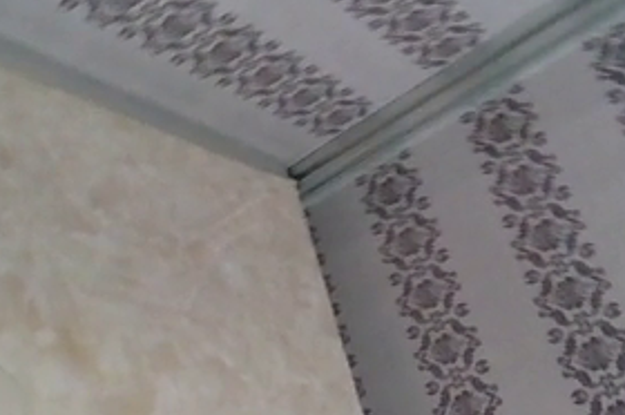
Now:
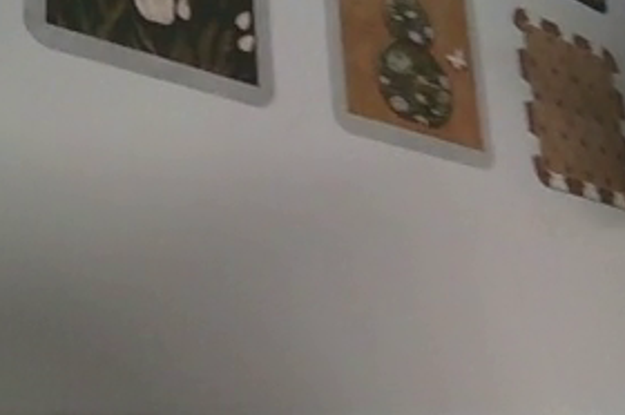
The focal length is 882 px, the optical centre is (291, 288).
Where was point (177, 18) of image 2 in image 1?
out of view
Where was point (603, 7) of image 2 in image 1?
out of view
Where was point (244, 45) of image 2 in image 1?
out of view
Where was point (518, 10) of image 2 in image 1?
out of view
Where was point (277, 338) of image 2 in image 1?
out of view
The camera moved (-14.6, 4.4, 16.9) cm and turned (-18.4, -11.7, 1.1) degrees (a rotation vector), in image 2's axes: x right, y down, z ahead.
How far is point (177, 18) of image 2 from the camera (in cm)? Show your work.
In image 1: out of view, so can't triangulate
Depth by eye ≈ 12.3 cm
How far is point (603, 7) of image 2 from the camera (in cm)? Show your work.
In image 1: out of view, so can't triangulate
Depth by eye ≈ 20.5 cm
